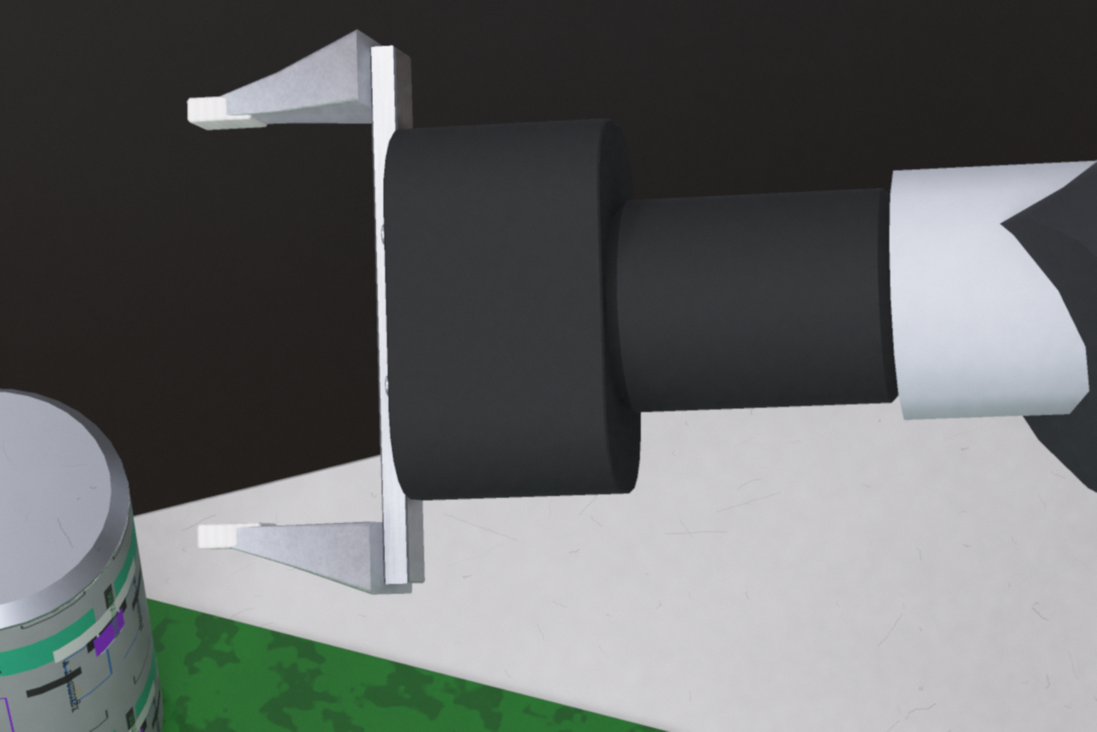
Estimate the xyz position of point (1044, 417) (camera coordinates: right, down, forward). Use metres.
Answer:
(0.111, 0.012, 0.802)

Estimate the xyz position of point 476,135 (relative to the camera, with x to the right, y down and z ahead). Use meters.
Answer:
(-0.016, -0.052, 0.803)

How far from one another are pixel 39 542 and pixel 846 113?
55.8 cm

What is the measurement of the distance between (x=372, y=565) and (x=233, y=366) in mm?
578

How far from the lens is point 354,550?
31.57 inches

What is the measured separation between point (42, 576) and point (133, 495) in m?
0.544

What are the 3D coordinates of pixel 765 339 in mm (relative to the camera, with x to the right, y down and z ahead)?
(48, -6, 786)

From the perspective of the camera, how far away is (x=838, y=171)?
54.77 inches

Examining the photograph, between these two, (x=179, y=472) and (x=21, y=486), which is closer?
(x=21, y=486)

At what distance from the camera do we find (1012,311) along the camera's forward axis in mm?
772

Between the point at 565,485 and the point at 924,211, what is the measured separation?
101mm

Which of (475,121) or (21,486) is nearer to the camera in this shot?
(21,486)

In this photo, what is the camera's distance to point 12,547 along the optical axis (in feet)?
2.885

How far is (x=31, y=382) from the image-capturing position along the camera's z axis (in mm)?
1342

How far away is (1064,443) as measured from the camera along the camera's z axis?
80.0cm

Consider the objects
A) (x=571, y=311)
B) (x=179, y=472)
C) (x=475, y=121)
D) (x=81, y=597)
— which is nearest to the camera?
(x=571, y=311)

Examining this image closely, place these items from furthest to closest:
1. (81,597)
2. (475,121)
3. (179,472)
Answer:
1. (179,472)
2. (475,121)
3. (81,597)

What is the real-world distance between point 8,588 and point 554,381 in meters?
0.165

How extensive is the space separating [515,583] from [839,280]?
0.820 ft

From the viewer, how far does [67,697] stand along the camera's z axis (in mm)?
904

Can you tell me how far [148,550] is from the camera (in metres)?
1.014

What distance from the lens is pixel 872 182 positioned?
4.604 feet

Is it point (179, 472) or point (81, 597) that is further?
point (179, 472)
